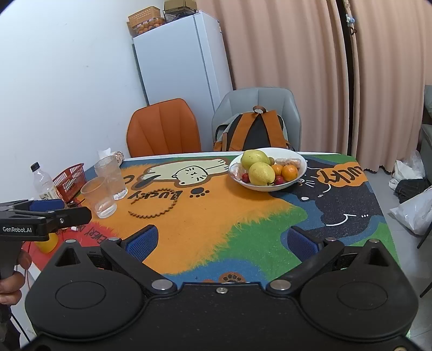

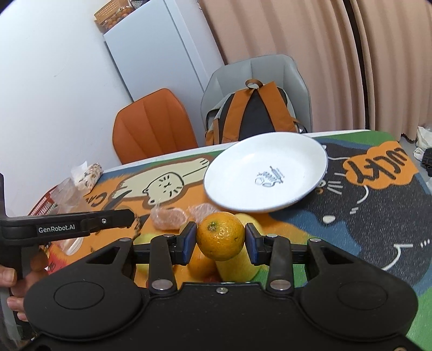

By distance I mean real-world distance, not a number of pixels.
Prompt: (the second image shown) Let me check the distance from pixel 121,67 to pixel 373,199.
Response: 1362 mm or so.

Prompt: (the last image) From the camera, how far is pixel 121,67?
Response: Pixel 121,67 sits about 1011 mm away.

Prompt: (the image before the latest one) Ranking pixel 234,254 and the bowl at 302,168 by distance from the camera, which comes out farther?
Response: It would be the bowl at 302,168.

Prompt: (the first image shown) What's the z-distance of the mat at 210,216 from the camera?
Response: That's 445 mm.

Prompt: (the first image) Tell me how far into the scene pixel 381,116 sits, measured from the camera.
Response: Estimated at 1253 mm.

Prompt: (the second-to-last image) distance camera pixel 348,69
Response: Roughly 1196 mm.

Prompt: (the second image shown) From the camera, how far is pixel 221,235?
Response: Depth: 122 mm.

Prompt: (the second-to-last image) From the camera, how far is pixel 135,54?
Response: It's 1161 mm away.

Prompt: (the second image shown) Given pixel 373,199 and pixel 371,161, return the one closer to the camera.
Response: Pixel 373,199 is closer to the camera.

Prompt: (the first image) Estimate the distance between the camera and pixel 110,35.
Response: About 910 mm from the camera.

